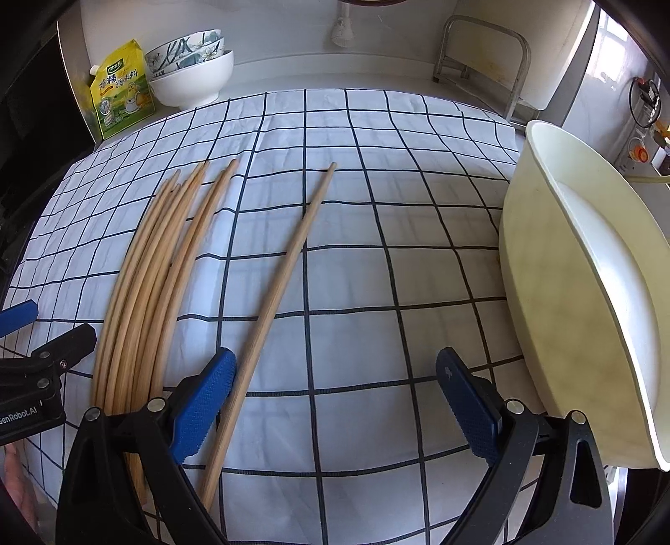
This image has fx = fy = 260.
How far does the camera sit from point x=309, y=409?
Approximately 4.1 in
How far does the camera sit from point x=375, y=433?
Approximately 3.9 in
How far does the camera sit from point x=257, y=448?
Approximately 3.7 in
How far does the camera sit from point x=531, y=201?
Approximately 3.7 in
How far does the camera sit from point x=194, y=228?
Approximately 5.9 in
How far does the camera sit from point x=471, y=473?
Approximately 3.4 in
